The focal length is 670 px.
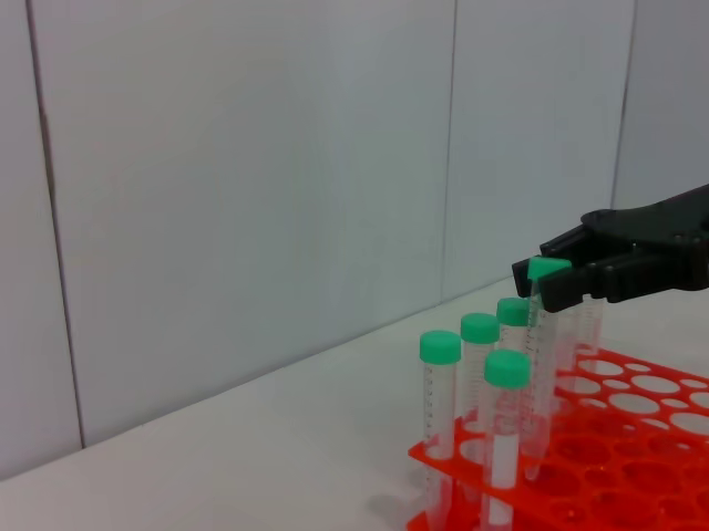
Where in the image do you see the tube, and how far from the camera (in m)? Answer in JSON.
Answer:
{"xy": [542, 332], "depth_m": 0.361}

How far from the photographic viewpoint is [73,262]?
16.88 inches

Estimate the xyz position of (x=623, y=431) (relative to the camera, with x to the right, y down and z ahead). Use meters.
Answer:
(0.156, 0.093, 0.385)

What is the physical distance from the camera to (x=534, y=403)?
1.162ft

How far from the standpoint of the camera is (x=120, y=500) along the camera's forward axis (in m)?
0.399

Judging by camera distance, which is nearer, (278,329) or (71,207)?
(71,207)

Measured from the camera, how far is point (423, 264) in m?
0.682

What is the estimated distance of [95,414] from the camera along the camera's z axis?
0.464 m

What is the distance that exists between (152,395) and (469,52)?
42.9 centimetres

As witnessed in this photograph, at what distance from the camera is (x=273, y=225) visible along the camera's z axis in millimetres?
533

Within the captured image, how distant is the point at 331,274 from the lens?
59.2cm

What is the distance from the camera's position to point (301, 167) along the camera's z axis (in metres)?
0.540

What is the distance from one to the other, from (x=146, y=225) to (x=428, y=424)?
0.773ft

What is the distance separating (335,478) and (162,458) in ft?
0.375

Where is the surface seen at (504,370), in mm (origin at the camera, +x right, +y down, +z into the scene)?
(72, 46, 307)

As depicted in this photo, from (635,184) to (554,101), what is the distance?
0.220 meters

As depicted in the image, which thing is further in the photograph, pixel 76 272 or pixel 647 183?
pixel 647 183

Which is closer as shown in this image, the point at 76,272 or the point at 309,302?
the point at 76,272
